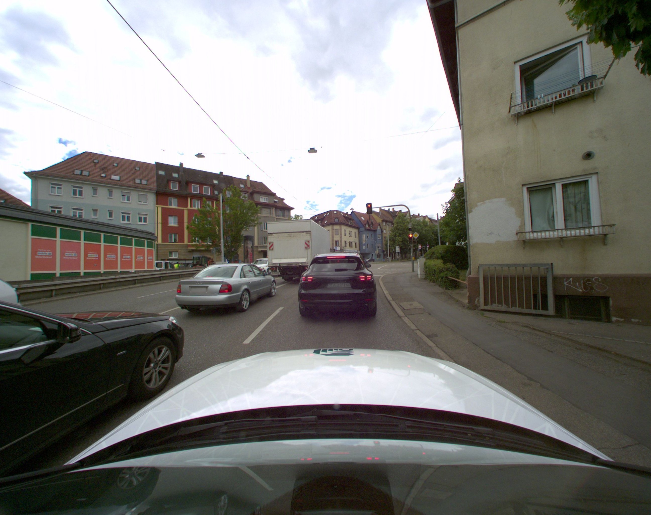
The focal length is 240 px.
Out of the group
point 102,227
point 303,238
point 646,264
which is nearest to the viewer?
point 646,264

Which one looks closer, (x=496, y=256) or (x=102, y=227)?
(x=496, y=256)

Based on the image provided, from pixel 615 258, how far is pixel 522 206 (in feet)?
6.26

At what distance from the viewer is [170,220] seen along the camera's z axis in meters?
44.6

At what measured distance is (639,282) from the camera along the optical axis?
4.68 m

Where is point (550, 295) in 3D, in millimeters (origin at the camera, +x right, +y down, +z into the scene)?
(5085, 904, 5614)

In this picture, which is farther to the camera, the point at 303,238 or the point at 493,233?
the point at 303,238

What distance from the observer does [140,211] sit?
136ft

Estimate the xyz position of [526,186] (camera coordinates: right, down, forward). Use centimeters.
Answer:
(464, -161, 575)

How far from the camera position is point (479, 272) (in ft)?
19.9

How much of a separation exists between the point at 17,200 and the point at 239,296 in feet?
201

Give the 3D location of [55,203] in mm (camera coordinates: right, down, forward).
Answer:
(-40114, -7565, 35606)

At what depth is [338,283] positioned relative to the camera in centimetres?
564

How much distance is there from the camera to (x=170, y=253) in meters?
44.4

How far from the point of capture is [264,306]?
7668 millimetres

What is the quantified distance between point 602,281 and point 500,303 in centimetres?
182

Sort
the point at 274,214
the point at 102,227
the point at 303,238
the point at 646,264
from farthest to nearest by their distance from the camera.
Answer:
1. the point at 274,214
2. the point at 102,227
3. the point at 303,238
4. the point at 646,264

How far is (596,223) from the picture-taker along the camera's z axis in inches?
200

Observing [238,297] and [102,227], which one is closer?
[238,297]

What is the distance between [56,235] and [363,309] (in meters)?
15.7

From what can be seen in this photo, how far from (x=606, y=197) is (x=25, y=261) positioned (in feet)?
65.7

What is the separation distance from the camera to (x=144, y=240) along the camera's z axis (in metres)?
17.8

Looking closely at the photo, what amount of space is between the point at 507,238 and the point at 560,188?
1432 mm
